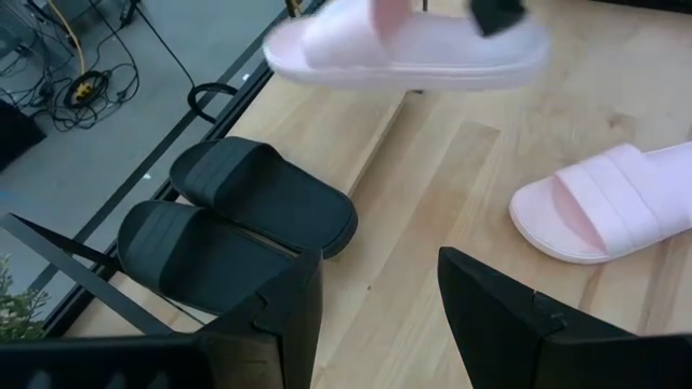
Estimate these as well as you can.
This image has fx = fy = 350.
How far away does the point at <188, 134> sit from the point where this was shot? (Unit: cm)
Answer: ~173.7 cm
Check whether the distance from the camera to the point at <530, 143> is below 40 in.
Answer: yes
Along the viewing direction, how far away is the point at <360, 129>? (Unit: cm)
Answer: ~43.0 cm
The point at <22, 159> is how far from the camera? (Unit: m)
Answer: ~1.900 m
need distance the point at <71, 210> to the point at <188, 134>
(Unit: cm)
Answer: ~65.1 cm
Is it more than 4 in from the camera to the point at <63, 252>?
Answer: yes
